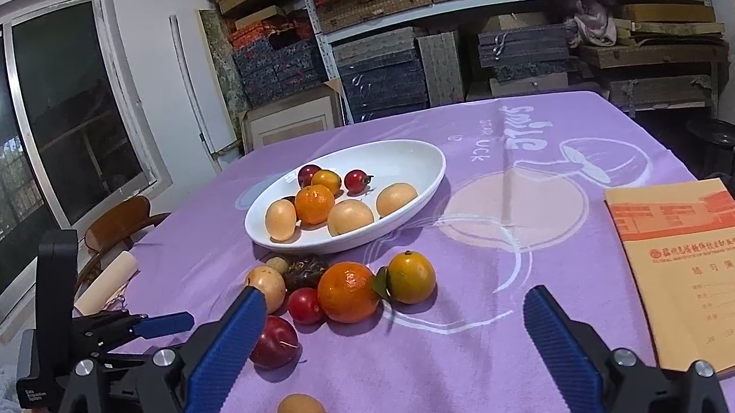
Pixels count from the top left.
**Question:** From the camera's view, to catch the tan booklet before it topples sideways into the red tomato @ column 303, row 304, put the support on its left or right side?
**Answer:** Left

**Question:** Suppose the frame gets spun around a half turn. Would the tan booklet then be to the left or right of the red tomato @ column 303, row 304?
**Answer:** Left

